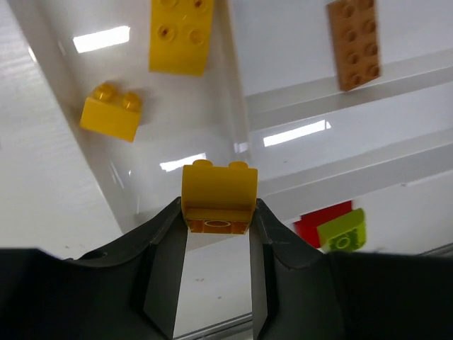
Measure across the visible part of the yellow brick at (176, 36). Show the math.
Real size ≈ 3.1 cm
Edge pixels: (151, 35), (209, 38)
Size in pixels = √((209 - 151)² + (38 - 35)²) = 58 px
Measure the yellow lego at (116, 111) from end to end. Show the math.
Real size ≈ 3.1 cm
Edge pixels: (85, 103), (139, 118)
Size in pixels = √((139 - 85)² + (118 - 103)²) = 56 px
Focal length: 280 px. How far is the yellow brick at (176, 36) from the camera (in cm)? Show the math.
Distance = focal length × real size / size in pixels = 280 × 3.1 / 58 = 15.0 cm
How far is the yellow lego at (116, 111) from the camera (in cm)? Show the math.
Distance = focal length × real size / size in pixels = 280 × 3.1 / 56 = 15.5 cm
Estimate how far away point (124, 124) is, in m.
0.169
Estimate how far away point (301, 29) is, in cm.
19.5
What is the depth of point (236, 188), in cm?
11.8
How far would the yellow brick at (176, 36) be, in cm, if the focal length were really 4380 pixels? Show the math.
Distance = focal length × real size / size in pixels = 4380 × 3.1 / 58 = 234.1 cm
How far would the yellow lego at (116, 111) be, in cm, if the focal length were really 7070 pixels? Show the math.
Distance = focal length × real size / size in pixels = 7070 × 3.1 / 56 = 391.4 cm
